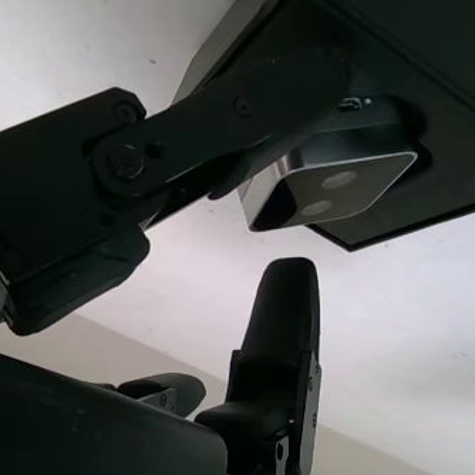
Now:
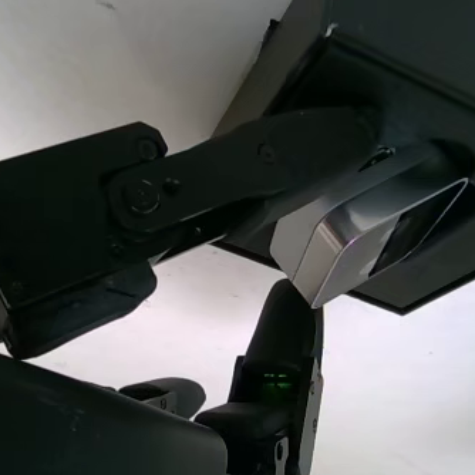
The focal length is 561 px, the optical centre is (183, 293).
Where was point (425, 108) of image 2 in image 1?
[383, 63]
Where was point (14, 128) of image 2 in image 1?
[12, 6]
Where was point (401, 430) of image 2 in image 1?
[352, 362]
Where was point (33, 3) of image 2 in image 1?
out of view
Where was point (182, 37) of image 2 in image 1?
out of view
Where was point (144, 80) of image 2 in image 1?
out of view
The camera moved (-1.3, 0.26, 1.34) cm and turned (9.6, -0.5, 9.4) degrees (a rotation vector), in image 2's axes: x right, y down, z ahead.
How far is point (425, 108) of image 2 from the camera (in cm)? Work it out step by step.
Match in image 1: (383, 63)
Lens distortion: small
Corrected for the turn = (383, 63) rotated by (-9.6, 0.5, -9.4) degrees = (346, 138)
Parallax in x = 346 - 425 = -79 px
Pixels from centre = 346 - 183 = 163 px
Depth = (focal length * move right - pixels from centre * move ahead) / parallax = (561 * (-1.3) - 163 * 1.34) / (-79) = (-729.3 - 218.42) / (-79) = -947.72 / (-79) = 12.0 cm
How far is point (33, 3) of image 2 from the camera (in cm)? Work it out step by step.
Match in image 1: out of view, so can't triangulate
Depth by eye: about 16.6 cm
